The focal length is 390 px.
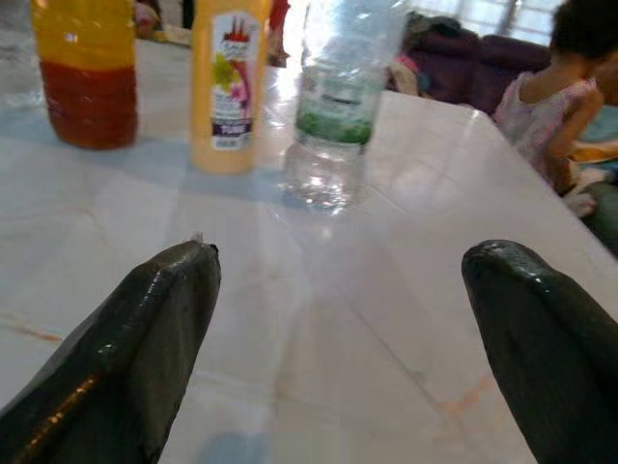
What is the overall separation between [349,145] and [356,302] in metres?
0.112

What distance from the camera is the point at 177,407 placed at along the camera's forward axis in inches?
3.11

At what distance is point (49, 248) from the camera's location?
202 millimetres

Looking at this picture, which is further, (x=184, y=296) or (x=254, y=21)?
(x=254, y=21)

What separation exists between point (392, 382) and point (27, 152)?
294 millimetres

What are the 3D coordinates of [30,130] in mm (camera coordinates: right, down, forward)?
(-225, -79, 318)

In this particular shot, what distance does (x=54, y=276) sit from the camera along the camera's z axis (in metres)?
0.185

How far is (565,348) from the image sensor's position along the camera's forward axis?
0.065 metres

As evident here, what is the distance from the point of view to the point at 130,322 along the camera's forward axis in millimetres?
62

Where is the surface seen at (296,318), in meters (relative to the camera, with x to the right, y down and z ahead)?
(-0.005, 0.044, 0.191)

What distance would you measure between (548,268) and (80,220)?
0.233 m

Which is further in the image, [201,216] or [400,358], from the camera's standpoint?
[201,216]

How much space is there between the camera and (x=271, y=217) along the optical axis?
0.270m

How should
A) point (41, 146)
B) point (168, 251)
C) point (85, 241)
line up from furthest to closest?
point (41, 146), point (85, 241), point (168, 251)

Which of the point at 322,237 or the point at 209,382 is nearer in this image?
the point at 209,382

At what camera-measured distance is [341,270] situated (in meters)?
0.232

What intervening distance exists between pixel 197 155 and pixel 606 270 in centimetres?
32.3

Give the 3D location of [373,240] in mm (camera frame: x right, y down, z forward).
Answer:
(45, 9, 269)

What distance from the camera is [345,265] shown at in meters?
0.237

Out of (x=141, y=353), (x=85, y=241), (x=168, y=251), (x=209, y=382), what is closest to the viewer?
(x=141, y=353)

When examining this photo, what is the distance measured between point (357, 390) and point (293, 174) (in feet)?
0.603

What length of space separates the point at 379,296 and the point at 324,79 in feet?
0.467

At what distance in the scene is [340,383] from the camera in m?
0.163
